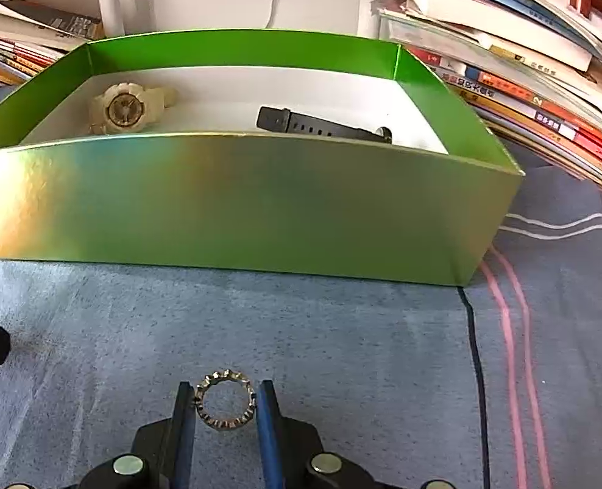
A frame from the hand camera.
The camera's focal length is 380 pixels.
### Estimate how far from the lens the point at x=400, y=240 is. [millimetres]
164 millimetres

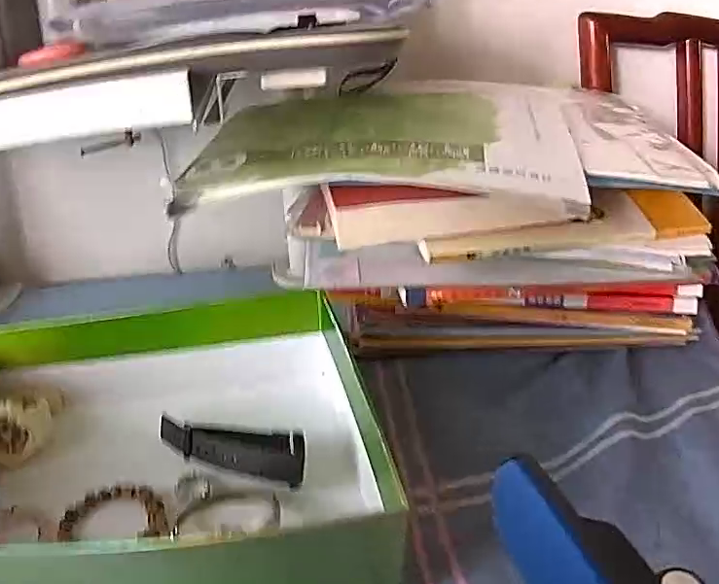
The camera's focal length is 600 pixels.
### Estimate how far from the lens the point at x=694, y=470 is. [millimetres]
322 millimetres

